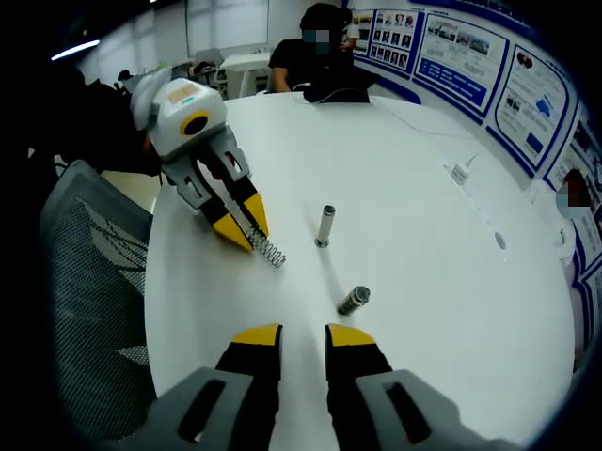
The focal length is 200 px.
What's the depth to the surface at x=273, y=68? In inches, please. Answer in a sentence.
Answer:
The z-distance from the camera to the surface at x=273, y=68 is 26.9 inches.
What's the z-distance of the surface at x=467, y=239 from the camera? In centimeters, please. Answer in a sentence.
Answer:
Measured from the camera, the surface at x=467, y=239 is 24.7 centimeters away.
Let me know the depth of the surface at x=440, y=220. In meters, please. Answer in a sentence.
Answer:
In this image, the depth of the surface at x=440, y=220 is roughly 0.264 meters.
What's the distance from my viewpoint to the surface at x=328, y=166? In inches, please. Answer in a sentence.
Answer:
The z-distance from the camera to the surface at x=328, y=166 is 12.3 inches.
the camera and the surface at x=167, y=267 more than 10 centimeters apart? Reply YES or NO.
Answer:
YES
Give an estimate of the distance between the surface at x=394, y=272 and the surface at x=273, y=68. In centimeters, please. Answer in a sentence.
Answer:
The Euclidean distance from the surface at x=394, y=272 to the surface at x=273, y=68 measures 97.5 centimeters.
